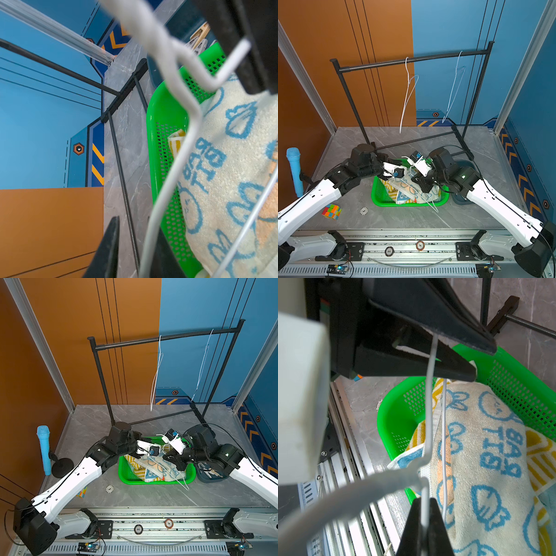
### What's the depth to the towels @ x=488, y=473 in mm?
173

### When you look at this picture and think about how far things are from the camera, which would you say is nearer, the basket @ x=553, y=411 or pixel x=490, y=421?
pixel x=490, y=421

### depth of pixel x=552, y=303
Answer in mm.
416

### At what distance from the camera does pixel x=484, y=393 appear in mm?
226

